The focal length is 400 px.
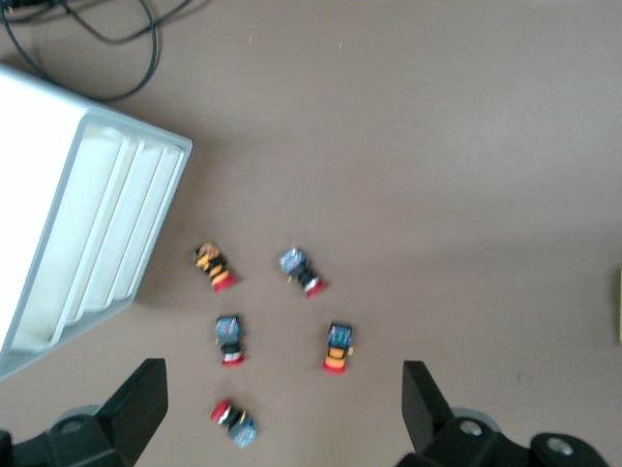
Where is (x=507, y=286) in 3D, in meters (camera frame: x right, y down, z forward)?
(0.315, 0.084, 0.640)

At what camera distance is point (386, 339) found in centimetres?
65.5

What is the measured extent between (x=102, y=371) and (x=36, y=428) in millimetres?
164

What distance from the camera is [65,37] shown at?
621 millimetres

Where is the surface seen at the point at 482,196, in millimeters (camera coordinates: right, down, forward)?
(269, -58, 627)

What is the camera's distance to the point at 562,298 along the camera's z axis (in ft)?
2.098

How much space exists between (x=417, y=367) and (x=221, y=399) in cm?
61.5

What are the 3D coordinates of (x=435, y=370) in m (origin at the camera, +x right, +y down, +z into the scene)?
(0.204, 0.224, 0.658)

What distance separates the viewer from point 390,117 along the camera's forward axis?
2.028ft

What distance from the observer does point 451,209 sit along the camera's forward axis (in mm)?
630

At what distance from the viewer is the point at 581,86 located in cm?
60.5

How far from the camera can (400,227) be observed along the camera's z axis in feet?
2.085

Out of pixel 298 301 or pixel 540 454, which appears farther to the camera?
pixel 298 301

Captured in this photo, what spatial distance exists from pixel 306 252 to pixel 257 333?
160 millimetres

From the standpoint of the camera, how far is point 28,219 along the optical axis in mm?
360

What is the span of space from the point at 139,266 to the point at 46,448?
57.0cm

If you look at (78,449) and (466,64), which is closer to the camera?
(78,449)

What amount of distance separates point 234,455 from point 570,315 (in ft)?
1.988

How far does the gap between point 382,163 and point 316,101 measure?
13.9cm

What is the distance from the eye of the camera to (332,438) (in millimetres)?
677

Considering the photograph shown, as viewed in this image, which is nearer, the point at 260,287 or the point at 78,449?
the point at 78,449
